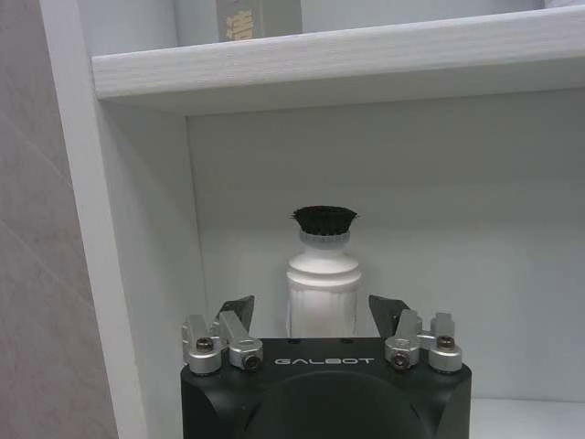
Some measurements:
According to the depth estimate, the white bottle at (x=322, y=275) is 18 cm from the camera.
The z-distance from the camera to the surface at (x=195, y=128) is 24 cm.
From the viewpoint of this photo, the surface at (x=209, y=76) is 14 cm away.
